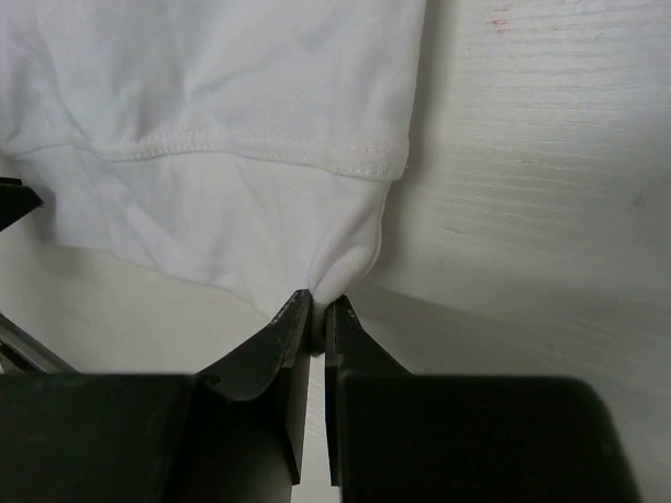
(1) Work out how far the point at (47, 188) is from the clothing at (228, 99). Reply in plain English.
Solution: The 3D distance between the point at (47, 188) and the clothing at (228, 99) comes to 19.1 centimeters.
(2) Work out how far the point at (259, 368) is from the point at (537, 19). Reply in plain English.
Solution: The 3D distance between the point at (259, 368) and the point at (537, 19) comes to 10.5 centimeters.
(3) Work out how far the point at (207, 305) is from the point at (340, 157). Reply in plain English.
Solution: The 3D distance between the point at (207, 305) and the point at (340, 157) comes to 14.3 centimeters.
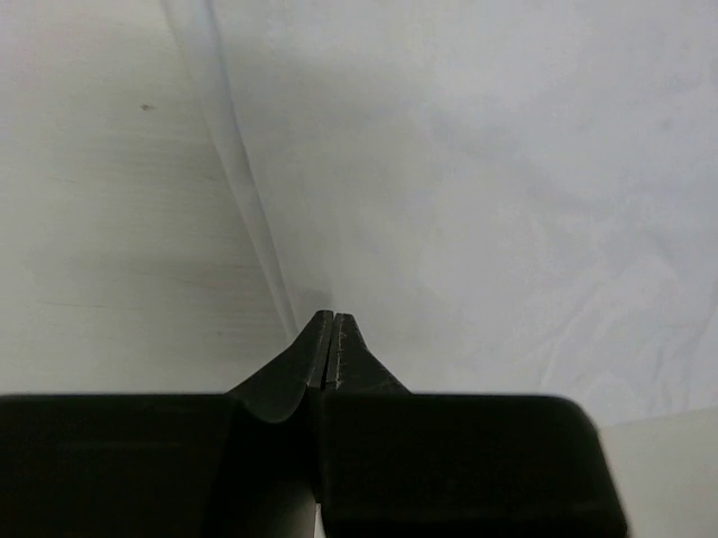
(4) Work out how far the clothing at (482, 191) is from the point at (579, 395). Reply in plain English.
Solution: The 3D distance between the clothing at (482, 191) and the point at (579, 395) comes to 13.3 centimeters.
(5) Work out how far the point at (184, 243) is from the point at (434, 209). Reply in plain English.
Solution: The 3D distance between the point at (184, 243) and the point at (434, 209) comes to 8.8 centimeters.
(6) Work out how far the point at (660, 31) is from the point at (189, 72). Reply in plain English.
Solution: The 3D distance between the point at (660, 31) and the point at (189, 72) comes to 14.4 centimeters.
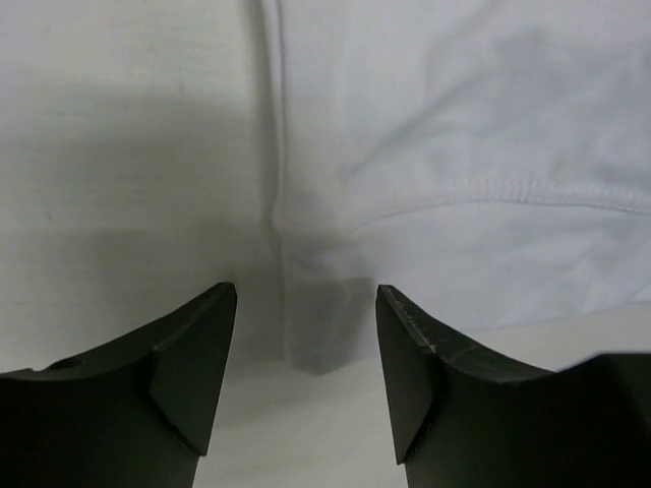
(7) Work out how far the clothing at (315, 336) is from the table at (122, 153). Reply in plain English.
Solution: The 3D distance between the clothing at (315, 336) and the table at (122, 153) comes to 10.3 centimeters.
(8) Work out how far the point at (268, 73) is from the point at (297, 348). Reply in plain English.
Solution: The 3D distance between the point at (268, 73) and the point at (297, 348) comes to 11.0 centimeters.
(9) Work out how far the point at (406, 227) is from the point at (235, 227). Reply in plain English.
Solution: The 3D distance between the point at (406, 227) and the point at (235, 227) comes to 6.7 centimeters.
